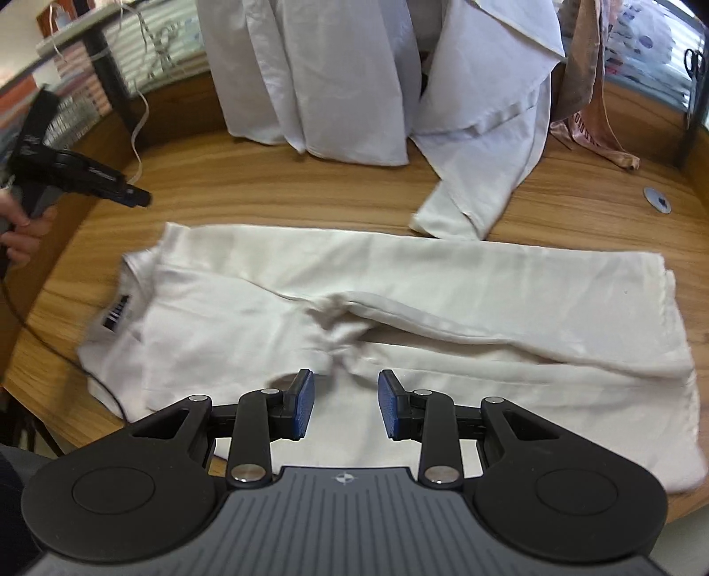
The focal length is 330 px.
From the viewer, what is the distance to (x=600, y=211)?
0.348 metres

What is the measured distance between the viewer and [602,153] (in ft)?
1.356

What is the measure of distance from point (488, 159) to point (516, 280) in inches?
8.42

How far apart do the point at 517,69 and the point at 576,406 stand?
1.494 feet

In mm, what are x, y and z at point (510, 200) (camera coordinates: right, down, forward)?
(212, -127, 374)

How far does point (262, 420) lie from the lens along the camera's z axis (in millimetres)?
82

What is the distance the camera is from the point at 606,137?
0.401m

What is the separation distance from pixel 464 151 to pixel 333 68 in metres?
0.221

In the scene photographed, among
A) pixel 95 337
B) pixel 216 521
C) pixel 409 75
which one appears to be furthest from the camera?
pixel 409 75

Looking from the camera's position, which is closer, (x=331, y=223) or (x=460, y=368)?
(x=460, y=368)

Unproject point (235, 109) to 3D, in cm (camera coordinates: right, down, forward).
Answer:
(-19.3, -34.1, 50.2)

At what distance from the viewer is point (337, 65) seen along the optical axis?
14.25 inches

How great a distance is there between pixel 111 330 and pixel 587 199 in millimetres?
653

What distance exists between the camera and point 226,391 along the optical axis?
281mm

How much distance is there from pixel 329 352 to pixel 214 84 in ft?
1.863

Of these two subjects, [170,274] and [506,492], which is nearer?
[506,492]

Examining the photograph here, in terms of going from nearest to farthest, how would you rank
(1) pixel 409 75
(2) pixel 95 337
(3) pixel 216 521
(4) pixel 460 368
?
(3) pixel 216 521 < (4) pixel 460 368 < (2) pixel 95 337 < (1) pixel 409 75

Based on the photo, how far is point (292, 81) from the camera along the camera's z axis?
0.410m

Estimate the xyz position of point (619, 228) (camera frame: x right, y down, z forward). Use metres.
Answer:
(0.373, -0.098, 0.328)

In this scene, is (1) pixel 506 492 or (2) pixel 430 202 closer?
(1) pixel 506 492

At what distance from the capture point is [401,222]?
0.374 m

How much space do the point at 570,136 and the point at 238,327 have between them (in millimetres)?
620

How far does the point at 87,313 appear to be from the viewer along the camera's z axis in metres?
0.367
